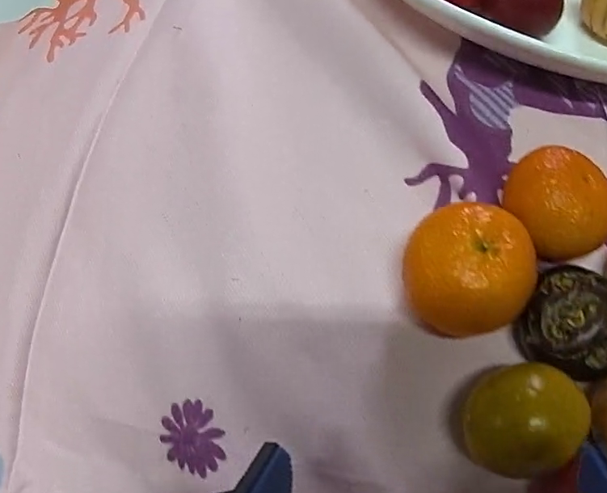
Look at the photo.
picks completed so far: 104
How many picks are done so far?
104 picks
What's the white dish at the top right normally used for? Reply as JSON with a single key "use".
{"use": "holding or serving food"}
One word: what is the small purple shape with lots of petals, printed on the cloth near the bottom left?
flower
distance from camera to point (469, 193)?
19.1 centimeters
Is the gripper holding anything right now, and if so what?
nothing, as far as I can see
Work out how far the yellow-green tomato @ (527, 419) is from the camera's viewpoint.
13.0 centimeters
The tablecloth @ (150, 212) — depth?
20.5 centimeters
